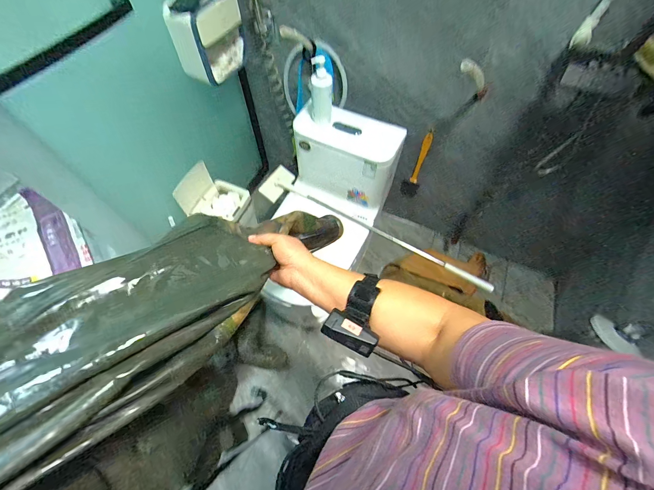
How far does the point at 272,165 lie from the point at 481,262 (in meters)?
1.374

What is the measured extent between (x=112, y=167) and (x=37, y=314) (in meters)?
0.838

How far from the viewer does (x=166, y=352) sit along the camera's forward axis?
33.2 centimetres

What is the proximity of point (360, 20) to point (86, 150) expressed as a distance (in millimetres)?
981

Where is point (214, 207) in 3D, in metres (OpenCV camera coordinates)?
(-0.535, -0.179, 1.373)

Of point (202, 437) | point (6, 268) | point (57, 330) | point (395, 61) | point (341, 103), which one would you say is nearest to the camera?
point (57, 330)

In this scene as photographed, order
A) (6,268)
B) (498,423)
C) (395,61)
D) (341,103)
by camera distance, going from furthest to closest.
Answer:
1. (6,268)
2. (341,103)
3. (395,61)
4. (498,423)

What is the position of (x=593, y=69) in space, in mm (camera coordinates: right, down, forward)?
(606, -398, 659)

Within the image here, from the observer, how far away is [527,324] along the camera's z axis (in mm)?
1533

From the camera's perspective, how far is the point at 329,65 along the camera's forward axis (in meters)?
1.115

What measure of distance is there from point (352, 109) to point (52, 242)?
182.6cm

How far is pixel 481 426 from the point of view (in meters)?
0.198

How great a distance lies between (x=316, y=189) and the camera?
126.9cm

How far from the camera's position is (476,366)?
264mm

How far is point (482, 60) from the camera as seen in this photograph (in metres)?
0.938

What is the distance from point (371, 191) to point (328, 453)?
0.951m

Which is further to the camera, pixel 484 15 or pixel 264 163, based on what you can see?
pixel 264 163

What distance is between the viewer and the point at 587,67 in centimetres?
67.0

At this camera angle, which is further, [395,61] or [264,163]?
[264,163]

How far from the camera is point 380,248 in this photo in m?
1.733

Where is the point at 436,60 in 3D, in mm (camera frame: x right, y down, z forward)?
(378, -637, 1001)

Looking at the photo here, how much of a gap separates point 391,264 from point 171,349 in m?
1.313

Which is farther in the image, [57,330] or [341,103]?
[341,103]
